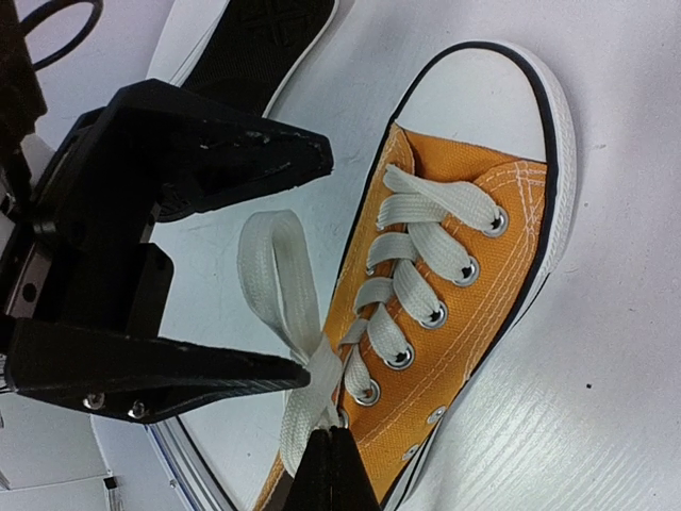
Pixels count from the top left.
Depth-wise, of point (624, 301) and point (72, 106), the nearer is point (624, 301).
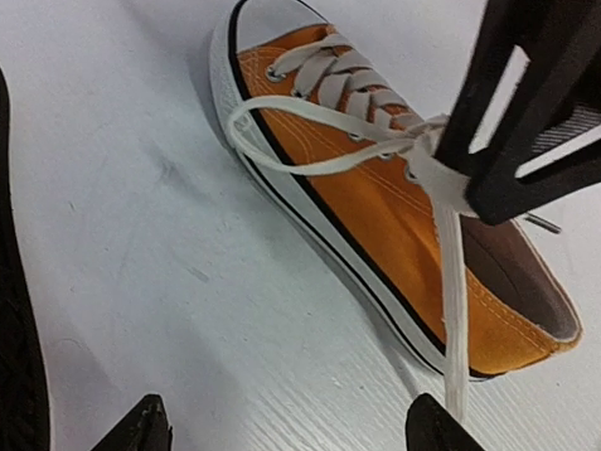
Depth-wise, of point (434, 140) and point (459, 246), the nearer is point (434, 140).
